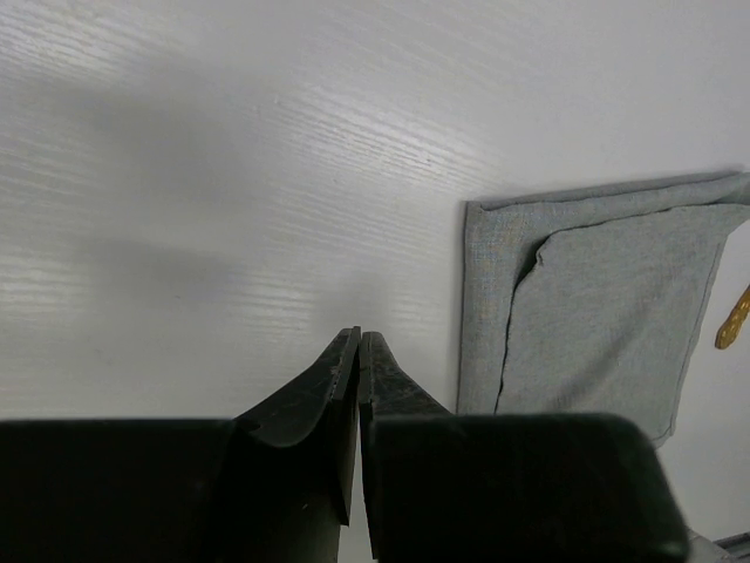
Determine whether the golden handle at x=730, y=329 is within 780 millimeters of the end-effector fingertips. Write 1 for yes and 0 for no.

1

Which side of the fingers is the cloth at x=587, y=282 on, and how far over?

5.7 inches right.

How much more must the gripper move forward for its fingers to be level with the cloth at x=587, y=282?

4.4 inches more.

